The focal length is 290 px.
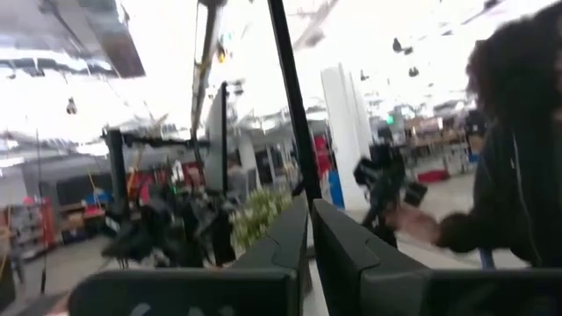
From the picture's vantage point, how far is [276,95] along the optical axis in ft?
12.30

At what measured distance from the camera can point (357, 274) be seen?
58 mm

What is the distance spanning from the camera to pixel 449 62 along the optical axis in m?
3.90

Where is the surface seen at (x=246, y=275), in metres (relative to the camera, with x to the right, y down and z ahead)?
(-0.005, 0.014, 0.035)

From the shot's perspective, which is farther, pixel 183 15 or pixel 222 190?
pixel 183 15

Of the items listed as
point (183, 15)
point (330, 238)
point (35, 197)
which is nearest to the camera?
point (330, 238)

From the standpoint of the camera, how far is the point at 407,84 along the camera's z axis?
3972mm

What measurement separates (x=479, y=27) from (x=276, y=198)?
14.581 ft

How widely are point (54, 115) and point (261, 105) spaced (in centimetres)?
257.4

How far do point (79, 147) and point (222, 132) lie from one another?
3633 millimetres

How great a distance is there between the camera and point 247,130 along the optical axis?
3.78 m

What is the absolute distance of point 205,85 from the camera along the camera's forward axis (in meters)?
3.55

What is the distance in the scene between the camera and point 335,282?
0.07 meters

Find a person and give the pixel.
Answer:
(518, 150)

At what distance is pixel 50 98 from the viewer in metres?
3.43

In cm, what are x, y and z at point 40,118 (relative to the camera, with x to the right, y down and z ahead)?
(-298.7, -52.5, 346.0)

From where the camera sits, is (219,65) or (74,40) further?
(219,65)

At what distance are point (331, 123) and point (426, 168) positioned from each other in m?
1.67
